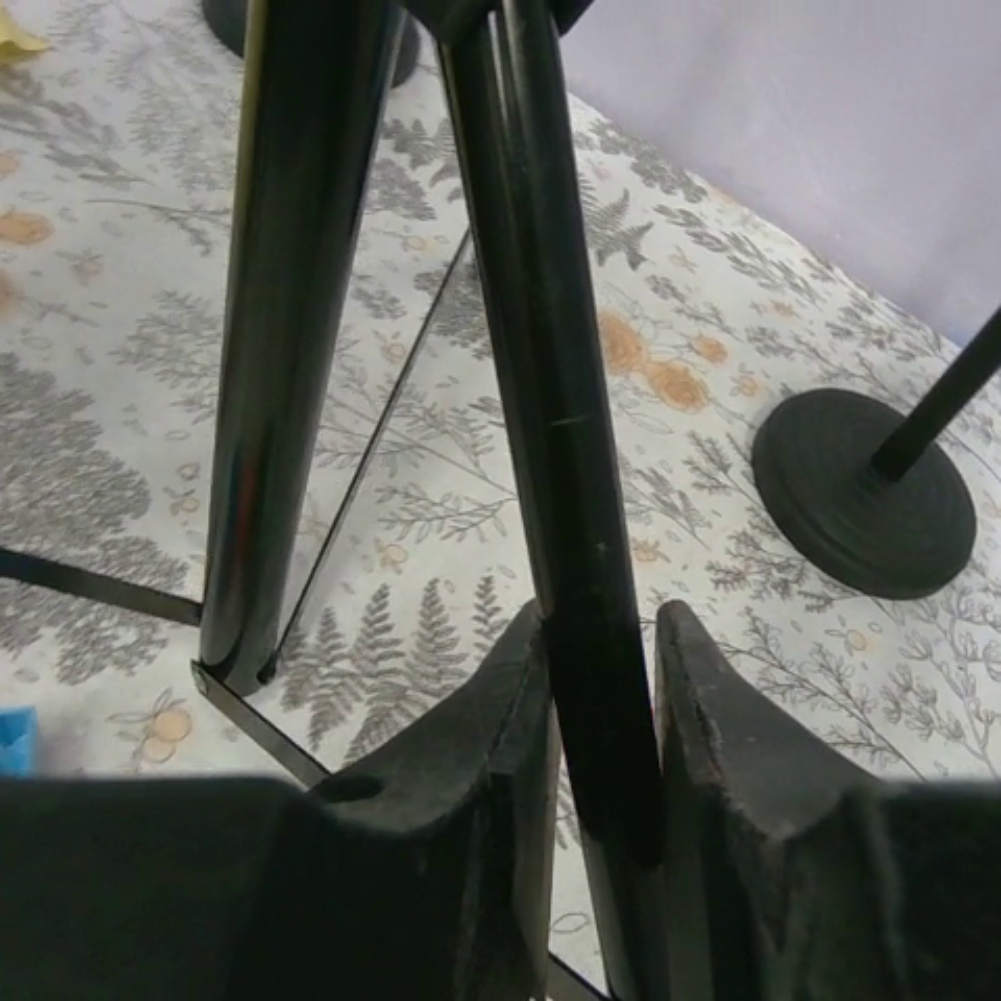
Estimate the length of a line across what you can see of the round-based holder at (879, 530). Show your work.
Actual size ≈ 10.9 cm
Edge pixels: (770, 415), (955, 573)
Size in pixels = √((955 − 770)² + (573 − 415)²) = 243 px
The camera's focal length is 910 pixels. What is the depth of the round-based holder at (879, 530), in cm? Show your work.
Distance = focal length × actual size ÷ size in pixels = 910 × 10.9 ÷ 243 = 40.8 cm
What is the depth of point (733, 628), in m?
0.352
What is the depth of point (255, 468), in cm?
16.0
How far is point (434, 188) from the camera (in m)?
0.446
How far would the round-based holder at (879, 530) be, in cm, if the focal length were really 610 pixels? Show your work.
Distance = focal length × actual size ÷ size in pixels = 610 × 10.9 ÷ 243 = 27.4 cm
